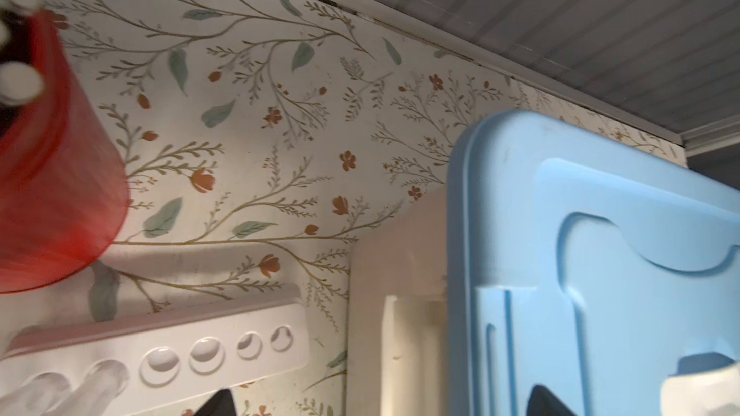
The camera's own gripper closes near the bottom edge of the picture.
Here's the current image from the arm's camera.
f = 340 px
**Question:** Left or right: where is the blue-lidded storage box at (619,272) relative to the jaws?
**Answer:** right

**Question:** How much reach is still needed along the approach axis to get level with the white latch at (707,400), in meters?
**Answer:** 0.049 meters

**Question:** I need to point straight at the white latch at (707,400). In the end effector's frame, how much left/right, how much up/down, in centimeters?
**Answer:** right 16.6 centimeters / down 6.8 centimeters

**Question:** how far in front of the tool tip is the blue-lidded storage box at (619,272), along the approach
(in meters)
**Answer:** 0.065 meters

